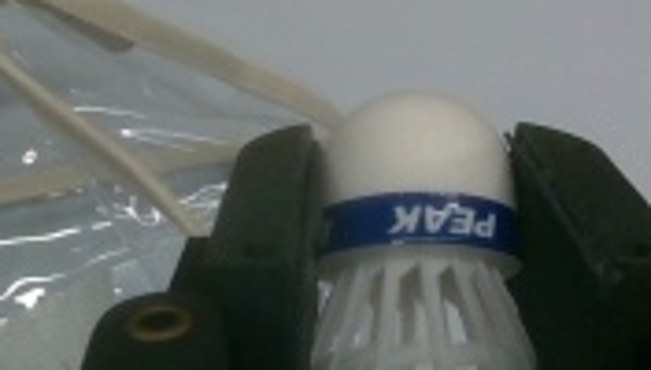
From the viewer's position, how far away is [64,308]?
330mm

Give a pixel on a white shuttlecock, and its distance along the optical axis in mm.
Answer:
(423, 312), 86 mm

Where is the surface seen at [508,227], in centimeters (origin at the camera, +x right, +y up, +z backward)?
(2.1, -0.5, -9.4)

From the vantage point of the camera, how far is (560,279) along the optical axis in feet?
0.272

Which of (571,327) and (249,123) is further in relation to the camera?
(249,123)

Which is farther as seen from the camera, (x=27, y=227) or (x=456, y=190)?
(x=27, y=227)

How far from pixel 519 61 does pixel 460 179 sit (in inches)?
12.83

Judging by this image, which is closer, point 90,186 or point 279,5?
point 90,186

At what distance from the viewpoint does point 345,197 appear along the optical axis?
0.098 m

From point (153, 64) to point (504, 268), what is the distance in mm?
292

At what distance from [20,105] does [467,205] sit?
0.300m

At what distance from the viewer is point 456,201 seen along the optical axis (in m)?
0.093

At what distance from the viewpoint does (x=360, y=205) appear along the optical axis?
0.310 feet

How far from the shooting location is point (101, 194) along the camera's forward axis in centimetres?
34.3

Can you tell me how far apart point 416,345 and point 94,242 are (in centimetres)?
27.7

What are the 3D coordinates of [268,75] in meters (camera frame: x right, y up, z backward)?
(-0.022, 0.042, -0.302)

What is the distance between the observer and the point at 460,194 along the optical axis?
9.3 cm

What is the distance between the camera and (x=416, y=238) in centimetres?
8.9
